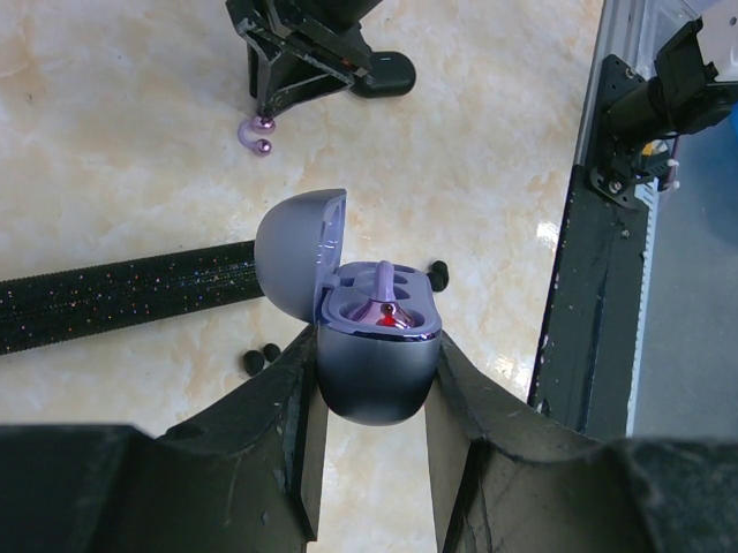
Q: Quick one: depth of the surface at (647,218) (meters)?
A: 0.569 meters
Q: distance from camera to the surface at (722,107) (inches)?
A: 18.2 inches
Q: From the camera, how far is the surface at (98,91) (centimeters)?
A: 33.6 centimeters
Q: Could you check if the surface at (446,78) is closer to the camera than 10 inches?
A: No
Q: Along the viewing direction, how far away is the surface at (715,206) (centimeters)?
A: 64.1 centimeters
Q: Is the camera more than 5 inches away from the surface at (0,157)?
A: Yes
